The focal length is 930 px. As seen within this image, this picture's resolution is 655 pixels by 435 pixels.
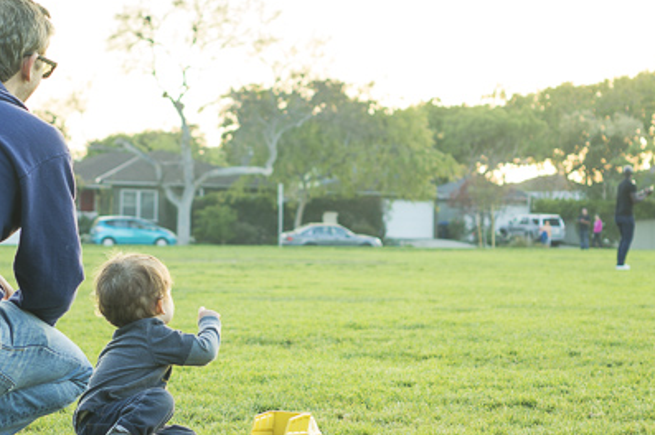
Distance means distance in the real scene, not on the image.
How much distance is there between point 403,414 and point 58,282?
1.93 m

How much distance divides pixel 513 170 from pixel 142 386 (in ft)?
208

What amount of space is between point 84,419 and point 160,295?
567 millimetres

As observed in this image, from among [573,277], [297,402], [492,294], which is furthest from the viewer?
[573,277]

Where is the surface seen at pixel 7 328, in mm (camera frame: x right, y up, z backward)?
(-1068, -372, -3049)

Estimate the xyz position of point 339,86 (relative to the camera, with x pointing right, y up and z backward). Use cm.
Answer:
(53, 624, -4401)

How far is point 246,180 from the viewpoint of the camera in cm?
4811

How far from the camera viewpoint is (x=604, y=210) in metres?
50.2

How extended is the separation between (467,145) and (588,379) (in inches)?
2334

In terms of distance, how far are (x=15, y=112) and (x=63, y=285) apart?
60 centimetres

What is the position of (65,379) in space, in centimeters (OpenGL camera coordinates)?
(-95, -59, -334)

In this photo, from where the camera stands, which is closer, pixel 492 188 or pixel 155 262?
pixel 155 262

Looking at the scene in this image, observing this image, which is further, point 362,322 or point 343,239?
point 343,239

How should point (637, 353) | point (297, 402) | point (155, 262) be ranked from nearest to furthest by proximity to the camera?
point (155, 262) → point (297, 402) → point (637, 353)

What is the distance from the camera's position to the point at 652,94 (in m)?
65.3

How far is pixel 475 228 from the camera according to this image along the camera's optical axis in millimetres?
52660

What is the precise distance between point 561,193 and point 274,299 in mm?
55157

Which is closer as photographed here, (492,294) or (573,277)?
(492,294)

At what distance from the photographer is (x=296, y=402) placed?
15.2ft

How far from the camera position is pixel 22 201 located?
2904 mm

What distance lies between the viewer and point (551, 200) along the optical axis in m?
55.1

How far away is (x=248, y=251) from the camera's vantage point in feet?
103

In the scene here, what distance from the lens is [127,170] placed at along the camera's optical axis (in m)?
54.3
